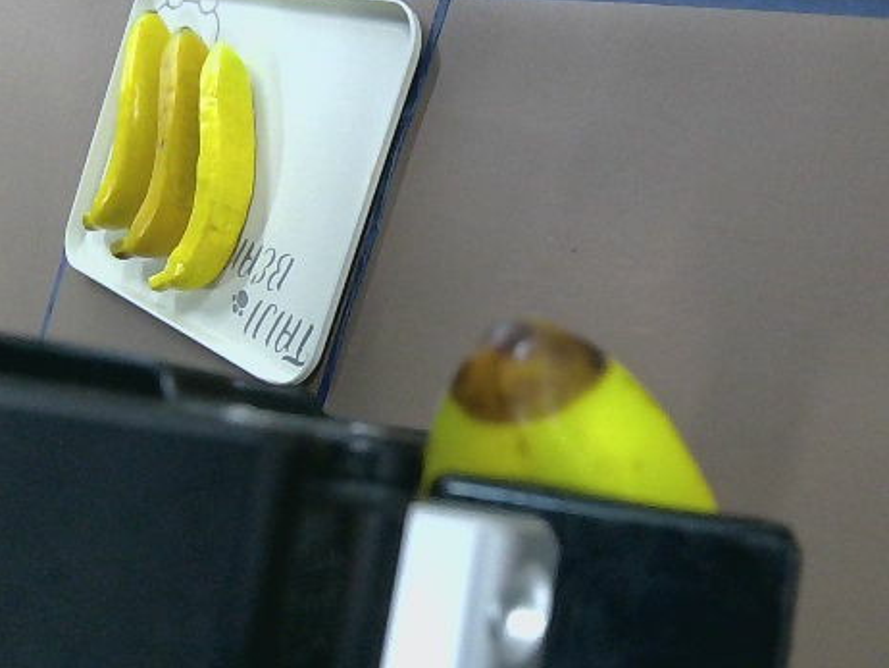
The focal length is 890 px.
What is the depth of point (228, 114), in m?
0.649
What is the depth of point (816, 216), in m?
0.397
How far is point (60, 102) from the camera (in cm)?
87.9
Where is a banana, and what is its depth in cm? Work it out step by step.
Pixel: (126, 181)
Opposite edges: (109, 228), (160, 18)
Size in the image = sqrt((160 - 109)^2 + (228 - 18)^2) = 216 px
Real size: about 17.9 cm
Depth = focal length * real size / size in the image = 890 * 17.9 / 216 = 73.8 cm
